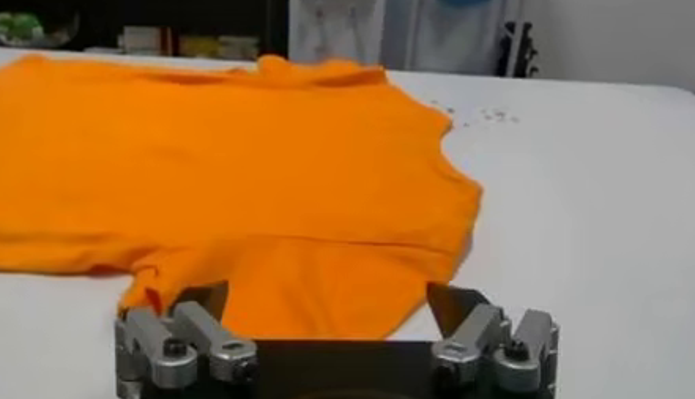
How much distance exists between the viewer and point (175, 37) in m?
1.900

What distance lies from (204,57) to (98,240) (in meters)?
1.695

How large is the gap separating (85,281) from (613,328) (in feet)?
0.961

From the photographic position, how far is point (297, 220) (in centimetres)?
35.8

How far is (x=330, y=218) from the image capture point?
363 millimetres

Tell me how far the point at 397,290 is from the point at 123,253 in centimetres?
16.3

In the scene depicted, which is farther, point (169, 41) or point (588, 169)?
point (169, 41)

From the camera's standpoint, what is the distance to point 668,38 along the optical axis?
1.935m

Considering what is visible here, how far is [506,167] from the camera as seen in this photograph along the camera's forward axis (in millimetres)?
465

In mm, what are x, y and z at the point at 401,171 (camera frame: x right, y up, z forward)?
(43, 24, 433)

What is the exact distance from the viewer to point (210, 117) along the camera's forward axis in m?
0.517

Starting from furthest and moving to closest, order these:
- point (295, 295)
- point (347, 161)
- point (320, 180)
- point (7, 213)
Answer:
point (347, 161)
point (320, 180)
point (7, 213)
point (295, 295)

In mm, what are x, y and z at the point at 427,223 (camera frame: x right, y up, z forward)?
(54, -16, 366)

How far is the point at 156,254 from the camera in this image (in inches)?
12.05

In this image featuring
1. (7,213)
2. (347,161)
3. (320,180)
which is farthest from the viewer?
(347,161)

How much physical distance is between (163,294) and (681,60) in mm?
2217

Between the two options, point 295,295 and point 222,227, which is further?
point 222,227

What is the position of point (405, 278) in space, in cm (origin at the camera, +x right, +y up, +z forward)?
(3.3, -4.5, 30.7)

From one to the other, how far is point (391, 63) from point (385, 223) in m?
1.693

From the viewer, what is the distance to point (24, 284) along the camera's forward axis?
0.923 ft

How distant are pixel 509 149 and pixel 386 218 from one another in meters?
0.195

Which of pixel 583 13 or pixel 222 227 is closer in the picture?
pixel 222 227

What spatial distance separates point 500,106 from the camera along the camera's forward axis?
0.612 meters
